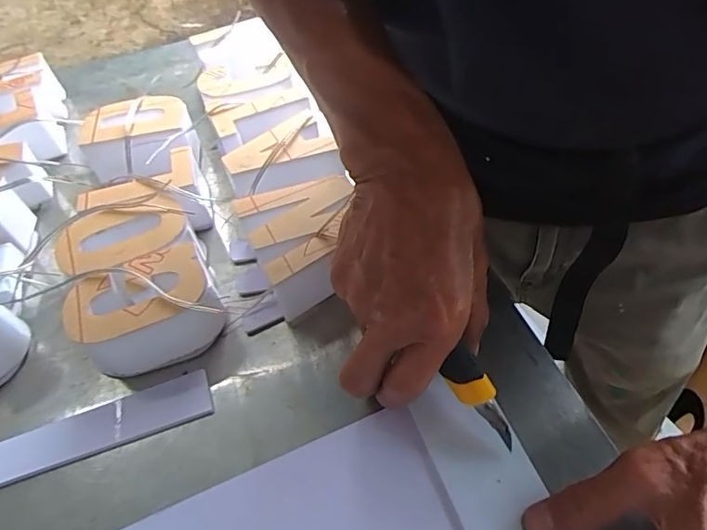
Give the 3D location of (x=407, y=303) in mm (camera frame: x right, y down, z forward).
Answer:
(27, 19, 251)

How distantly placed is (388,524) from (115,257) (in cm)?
24.1

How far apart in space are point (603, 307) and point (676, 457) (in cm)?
24.1

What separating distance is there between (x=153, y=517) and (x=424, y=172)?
0.773ft

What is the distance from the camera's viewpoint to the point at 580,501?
0.24 metres

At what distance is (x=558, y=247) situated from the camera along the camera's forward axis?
1.415 feet

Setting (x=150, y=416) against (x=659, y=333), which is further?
(x=659, y=333)

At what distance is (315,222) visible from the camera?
0.36 m

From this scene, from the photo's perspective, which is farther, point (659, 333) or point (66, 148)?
point (66, 148)

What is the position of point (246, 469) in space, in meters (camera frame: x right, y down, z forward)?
(-0.060, 0.117, 0.301)

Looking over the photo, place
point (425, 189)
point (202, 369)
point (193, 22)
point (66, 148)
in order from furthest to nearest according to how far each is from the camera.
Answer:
1. point (193, 22)
2. point (66, 148)
3. point (202, 369)
4. point (425, 189)

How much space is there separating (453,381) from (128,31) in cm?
256.8

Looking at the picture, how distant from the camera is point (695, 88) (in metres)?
0.25

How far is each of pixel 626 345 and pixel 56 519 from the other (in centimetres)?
44.8

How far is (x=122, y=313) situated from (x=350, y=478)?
16.9 cm

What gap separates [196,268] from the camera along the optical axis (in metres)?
0.35

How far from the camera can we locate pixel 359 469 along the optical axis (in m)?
0.29

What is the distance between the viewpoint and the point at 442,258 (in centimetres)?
25.3

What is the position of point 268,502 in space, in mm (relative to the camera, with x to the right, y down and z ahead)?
(-45, 131, 287)

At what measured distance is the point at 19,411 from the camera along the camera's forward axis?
348mm

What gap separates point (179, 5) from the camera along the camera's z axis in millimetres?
2505

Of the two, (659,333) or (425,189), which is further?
(659,333)

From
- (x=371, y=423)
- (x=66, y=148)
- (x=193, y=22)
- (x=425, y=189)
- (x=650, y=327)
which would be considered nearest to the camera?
(x=425, y=189)
